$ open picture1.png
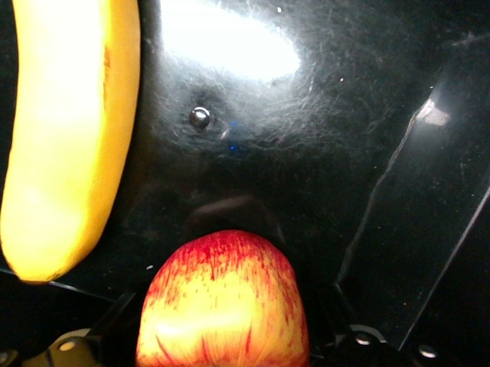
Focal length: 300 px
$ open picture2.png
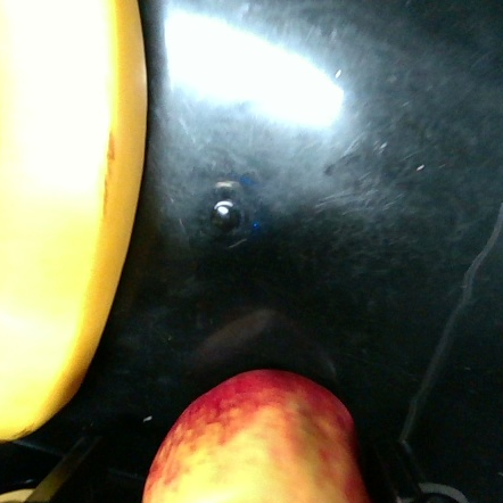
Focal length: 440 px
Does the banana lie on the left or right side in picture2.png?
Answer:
Left
